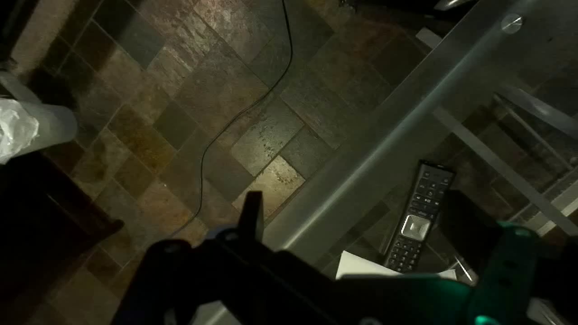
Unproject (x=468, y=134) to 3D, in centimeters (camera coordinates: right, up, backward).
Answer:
(25.0, 4.2, -46.5)

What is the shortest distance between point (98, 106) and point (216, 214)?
0.671 m

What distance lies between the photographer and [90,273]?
62.23 inches

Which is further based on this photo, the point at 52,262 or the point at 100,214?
the point at 100,214

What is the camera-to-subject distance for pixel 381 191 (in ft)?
1.628

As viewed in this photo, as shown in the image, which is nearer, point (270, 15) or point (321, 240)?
point (321, 240)

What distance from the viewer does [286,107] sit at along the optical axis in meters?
1.254

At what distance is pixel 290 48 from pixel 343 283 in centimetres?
121.6

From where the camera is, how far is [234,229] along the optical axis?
4.68 inches

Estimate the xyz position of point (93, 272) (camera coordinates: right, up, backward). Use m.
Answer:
(-0.935, -0.514, -1.576)

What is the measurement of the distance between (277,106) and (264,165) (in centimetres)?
24.0

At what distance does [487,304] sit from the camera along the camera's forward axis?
7.4 cm

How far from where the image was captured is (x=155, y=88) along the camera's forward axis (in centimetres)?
132.9

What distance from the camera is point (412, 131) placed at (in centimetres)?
47.4

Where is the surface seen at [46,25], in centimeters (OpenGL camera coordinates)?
(-99.1, 56.7, -134.9)

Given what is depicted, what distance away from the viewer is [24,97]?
1.302m

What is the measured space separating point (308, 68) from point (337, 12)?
0.213 metres

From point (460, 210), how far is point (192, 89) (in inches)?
50.71

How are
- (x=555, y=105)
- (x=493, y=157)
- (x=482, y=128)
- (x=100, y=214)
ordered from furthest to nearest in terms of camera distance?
1. (x=100, y=214)
2. (x=482, y=128)
3. (x=555, y=105)
4. (x=493, y=157)

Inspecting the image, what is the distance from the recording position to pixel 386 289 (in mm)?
92

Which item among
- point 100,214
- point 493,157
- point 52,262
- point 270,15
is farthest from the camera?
point 100,214

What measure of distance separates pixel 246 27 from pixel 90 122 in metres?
0.785

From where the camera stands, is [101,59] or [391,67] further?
[101,59]
